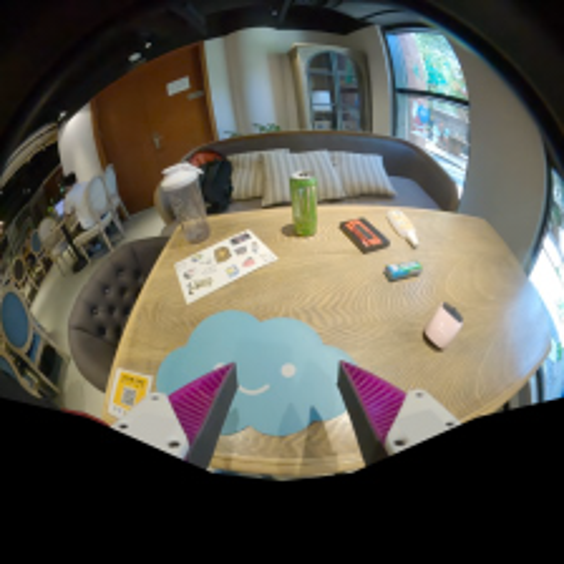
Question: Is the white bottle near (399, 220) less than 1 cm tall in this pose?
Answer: Nope

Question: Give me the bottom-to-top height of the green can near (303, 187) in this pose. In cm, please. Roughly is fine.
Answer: ~15 cm

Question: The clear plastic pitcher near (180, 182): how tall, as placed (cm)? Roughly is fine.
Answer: ~21 cm

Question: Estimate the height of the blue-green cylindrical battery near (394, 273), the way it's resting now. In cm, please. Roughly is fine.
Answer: ~2 cm

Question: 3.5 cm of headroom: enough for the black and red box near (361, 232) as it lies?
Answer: Yep

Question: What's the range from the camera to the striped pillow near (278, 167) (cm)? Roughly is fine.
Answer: ~118 cm

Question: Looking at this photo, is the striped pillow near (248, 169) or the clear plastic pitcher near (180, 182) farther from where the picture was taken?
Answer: The striped pillow

